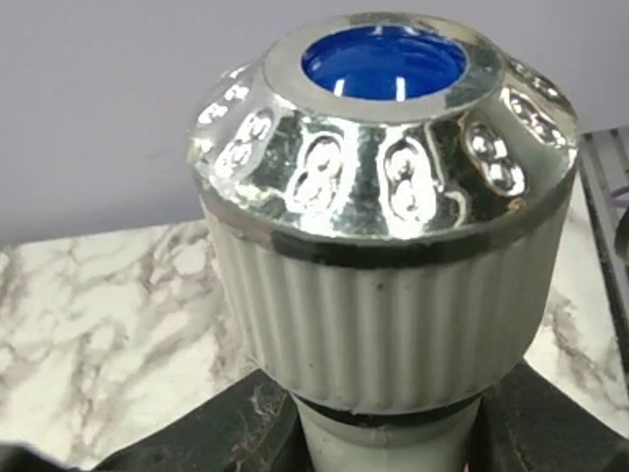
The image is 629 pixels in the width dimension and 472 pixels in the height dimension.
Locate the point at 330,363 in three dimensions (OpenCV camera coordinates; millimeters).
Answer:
(2, 12, 66)

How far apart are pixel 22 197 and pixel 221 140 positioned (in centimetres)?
94.6

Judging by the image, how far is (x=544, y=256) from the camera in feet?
0.207

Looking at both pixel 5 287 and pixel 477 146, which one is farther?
pixel 5 287

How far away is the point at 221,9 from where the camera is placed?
0.751 meters

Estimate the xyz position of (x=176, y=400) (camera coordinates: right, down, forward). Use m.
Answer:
(-0.119, 0.145, 0.656)

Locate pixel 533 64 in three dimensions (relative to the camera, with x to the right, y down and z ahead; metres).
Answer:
(0.237, -0.186, 0.741)

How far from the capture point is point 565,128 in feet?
0.210

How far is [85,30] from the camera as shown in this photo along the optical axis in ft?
2.587

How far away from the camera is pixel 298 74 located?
0.210 ft

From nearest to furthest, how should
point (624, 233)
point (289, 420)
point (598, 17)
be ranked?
point (289, 420) < point (624, 233) < point (598, 17)

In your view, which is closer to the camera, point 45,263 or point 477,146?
point 477,146

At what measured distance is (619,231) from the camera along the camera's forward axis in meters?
0.480

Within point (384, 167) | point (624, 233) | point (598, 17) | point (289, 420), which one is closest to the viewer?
point (384, 167)

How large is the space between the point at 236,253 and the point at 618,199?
27.57 inches

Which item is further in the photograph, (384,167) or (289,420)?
(289,420)

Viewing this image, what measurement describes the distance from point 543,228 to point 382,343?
0.017 metres

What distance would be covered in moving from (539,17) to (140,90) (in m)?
0.443

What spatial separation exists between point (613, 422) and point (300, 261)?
51.4cm

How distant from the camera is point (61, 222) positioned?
0.962m

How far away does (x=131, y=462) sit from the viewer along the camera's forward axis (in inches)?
3.07

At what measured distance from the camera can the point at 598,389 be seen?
52.5 centimetres

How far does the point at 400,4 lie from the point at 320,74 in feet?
2.284
